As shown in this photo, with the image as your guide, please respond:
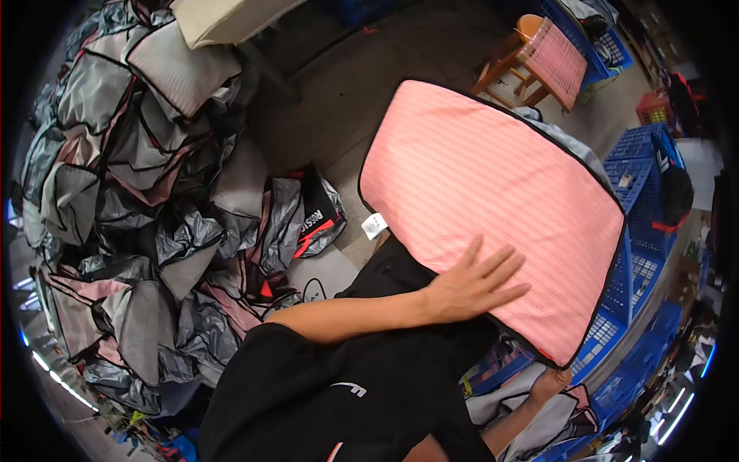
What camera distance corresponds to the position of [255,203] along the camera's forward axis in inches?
32.91

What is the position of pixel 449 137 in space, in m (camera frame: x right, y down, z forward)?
(0.152, -0.174, 0.410)

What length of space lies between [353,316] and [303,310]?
80 millimetres

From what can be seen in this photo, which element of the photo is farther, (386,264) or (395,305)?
(386,264)

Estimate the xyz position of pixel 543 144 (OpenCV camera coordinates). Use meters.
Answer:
(0.324, -0.155, 0.329)

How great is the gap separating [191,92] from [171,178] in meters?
0.292

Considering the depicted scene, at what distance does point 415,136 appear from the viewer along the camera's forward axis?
0.436 meters

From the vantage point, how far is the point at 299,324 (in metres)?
0.337

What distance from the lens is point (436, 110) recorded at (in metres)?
0.421

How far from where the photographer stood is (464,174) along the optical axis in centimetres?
39.5

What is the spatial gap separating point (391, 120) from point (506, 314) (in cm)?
43.8

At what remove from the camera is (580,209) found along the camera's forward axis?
0.288 metres

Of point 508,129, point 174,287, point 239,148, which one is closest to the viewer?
point 508,129

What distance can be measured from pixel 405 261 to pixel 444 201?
0.132 meters

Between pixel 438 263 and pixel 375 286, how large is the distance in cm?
13.5

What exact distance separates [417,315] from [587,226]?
0.342 meters

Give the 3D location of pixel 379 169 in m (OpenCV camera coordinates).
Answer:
(0.021, -0.122, 0.477)

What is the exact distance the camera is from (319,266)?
1.127 m

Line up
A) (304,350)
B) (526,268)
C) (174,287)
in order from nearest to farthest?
1. (304,350)
2. (526,268)
3. (174,287)

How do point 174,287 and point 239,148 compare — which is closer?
point 174,287

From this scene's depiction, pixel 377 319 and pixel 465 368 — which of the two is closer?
pixel 377 319

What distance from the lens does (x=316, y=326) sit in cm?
33.8

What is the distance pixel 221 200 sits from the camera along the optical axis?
0.744m
